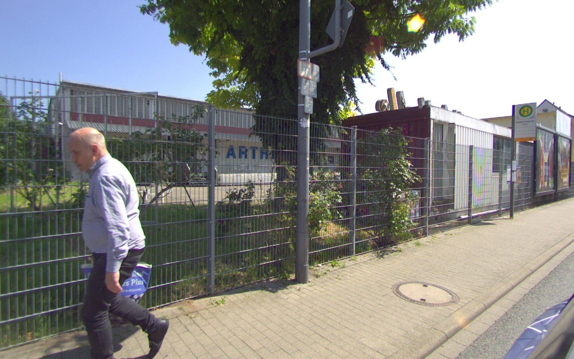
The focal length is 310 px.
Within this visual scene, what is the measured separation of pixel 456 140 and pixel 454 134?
0.18 metres

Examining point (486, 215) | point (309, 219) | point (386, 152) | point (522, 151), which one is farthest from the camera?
point (522, 151)

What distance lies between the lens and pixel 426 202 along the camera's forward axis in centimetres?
676

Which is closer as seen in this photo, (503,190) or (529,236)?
(529,236)

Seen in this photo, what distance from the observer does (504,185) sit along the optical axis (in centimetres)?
1154

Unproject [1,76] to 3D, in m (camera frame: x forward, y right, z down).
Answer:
(2.33, -2.15, -0.75)

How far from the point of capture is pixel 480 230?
7301mm

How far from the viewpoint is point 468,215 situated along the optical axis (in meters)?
8.14

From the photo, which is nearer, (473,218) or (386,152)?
(386,152)

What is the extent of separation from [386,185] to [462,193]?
4.56 metres

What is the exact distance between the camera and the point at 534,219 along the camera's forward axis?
30.8 feet

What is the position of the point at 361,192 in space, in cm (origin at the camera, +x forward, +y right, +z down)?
(542, 129, 22)

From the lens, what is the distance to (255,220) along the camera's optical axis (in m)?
7.45

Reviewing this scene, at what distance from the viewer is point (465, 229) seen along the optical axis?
7582 mm

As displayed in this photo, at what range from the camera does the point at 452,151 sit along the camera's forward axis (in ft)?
27.8

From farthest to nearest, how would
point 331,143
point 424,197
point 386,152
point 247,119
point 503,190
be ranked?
1. point 503,190
2. point 331,143
3. point 424,197
4. point 386,152
5. point 247,119

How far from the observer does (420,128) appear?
8.14 metres

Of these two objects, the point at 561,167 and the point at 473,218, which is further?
the point at 561,167

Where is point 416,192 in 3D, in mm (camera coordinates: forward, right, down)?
(7598, 3152, 295)

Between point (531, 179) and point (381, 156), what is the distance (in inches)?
393

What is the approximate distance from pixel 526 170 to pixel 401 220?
876 centimetres

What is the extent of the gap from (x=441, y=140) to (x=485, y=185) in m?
3.11

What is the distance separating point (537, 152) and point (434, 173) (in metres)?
7.51
